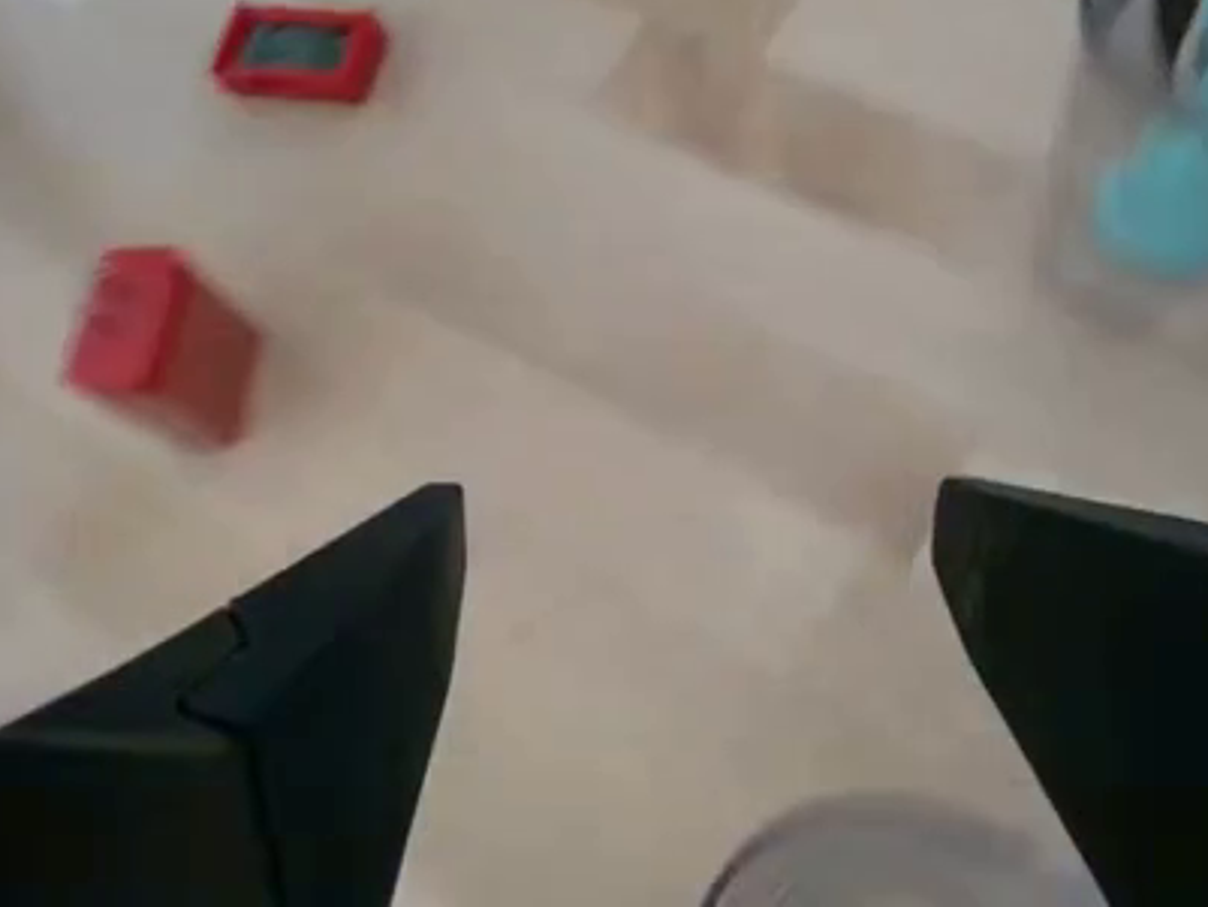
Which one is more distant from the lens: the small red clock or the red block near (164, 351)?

The small red clock.

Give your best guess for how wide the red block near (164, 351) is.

Approx. 2.3 inches.

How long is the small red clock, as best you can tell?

Approx. 2.7 inches.

